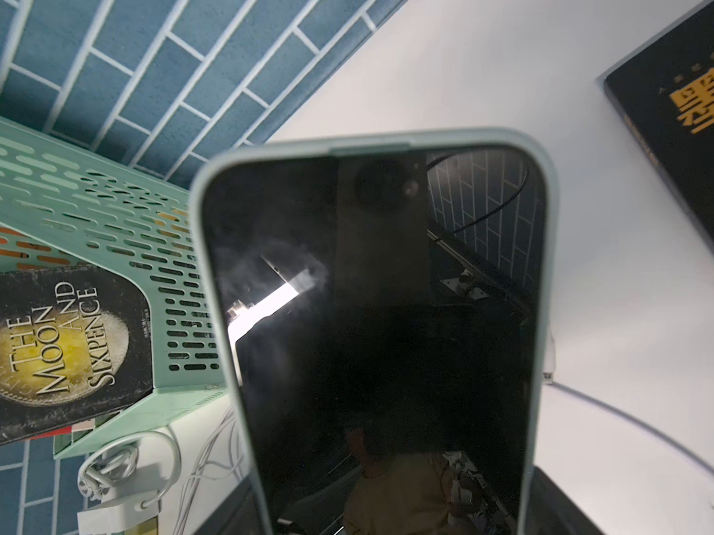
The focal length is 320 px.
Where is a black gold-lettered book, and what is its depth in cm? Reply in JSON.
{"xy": [37, 341], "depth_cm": 31.5}
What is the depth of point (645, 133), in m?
0.20
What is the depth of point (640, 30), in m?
0.21
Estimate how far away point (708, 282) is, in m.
0.18
